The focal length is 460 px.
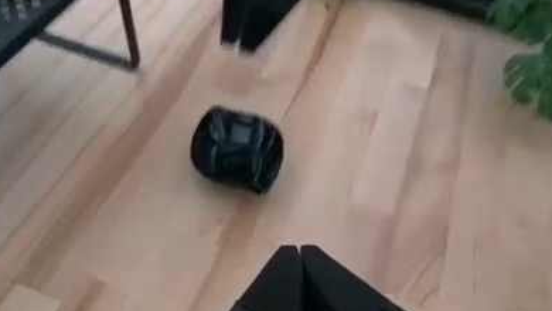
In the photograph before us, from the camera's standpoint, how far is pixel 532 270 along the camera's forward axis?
1.333 ft

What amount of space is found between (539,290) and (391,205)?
5.68 inches

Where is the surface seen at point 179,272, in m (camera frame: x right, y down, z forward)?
(-0.079, 0.095, 0.365)

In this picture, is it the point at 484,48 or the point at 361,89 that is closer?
the point at 361,89

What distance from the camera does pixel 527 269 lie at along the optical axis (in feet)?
1.33

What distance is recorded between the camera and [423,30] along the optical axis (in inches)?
24.40

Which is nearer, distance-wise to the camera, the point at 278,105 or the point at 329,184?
the point at 329,184

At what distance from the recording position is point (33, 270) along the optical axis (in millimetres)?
349

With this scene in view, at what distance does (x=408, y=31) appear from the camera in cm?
61.3

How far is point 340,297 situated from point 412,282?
1.108 feet

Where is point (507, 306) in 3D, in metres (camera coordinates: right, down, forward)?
(0.195, 0.127, 0.381)

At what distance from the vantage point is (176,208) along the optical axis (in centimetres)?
40.3

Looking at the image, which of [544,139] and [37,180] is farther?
[544,139]

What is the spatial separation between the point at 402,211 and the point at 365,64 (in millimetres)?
208

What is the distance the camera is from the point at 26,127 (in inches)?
17.34

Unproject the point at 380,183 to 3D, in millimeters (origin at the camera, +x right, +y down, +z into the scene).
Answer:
(101, 27, 449)

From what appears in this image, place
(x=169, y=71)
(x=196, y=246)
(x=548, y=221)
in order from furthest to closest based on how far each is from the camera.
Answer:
(x=169, y=71) → (x=548, y=221) → (x=196, y=246)

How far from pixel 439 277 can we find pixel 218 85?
11.68 inches

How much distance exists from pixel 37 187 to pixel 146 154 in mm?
101

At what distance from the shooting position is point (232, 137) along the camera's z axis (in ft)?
1.34

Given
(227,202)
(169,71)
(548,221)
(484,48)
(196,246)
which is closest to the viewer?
(196,246)

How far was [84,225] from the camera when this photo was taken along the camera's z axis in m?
0.38

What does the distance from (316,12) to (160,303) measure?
43.1 cm
